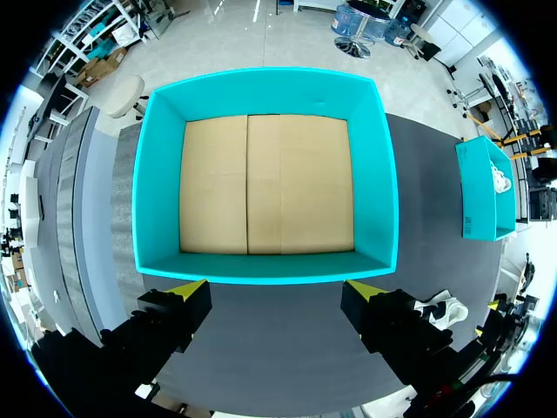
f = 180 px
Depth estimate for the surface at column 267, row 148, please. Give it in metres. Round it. 0.34
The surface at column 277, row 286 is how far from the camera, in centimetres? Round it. 35
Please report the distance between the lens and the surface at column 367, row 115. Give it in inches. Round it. 10
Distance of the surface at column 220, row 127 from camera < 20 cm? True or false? false
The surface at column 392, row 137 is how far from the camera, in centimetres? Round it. 35
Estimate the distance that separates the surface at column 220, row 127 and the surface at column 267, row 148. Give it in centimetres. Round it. 11
